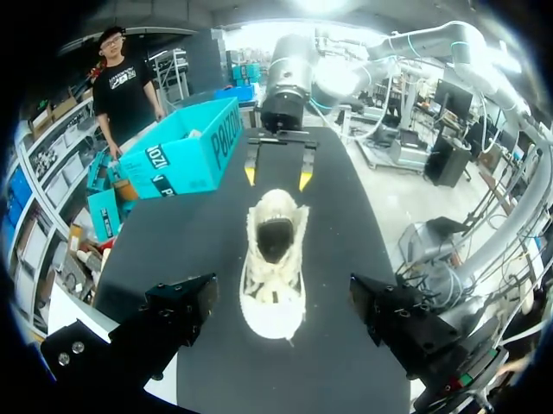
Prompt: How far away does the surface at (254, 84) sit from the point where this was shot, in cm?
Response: 149.6

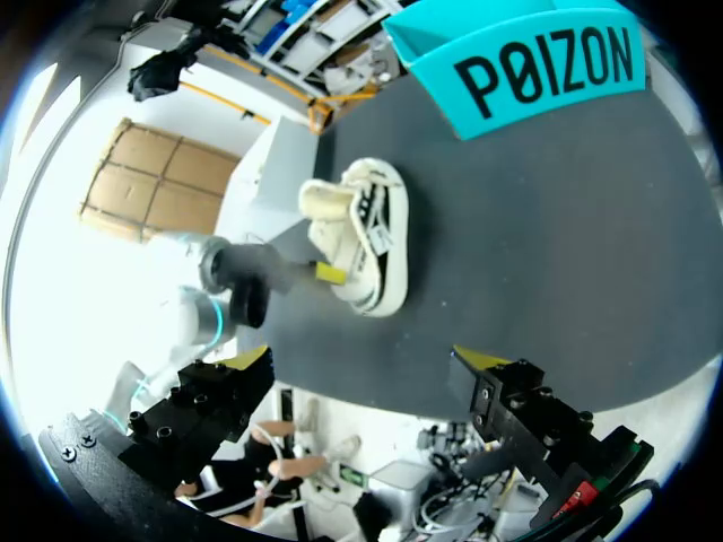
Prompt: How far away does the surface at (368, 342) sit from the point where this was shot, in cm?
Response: 34.7

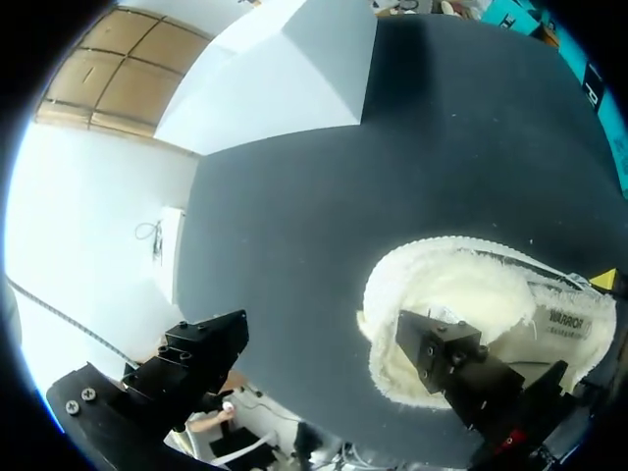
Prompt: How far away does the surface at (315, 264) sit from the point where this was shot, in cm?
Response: 21.9

